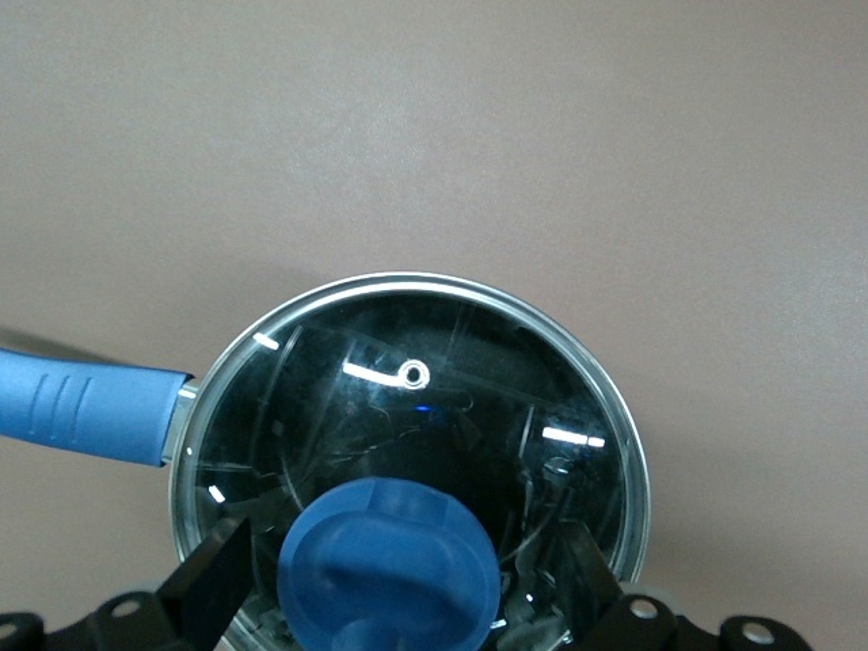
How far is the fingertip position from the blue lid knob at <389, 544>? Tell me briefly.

From the fingertips, the distance to the blue lid knob at <389, 544> comes to 29 mm.

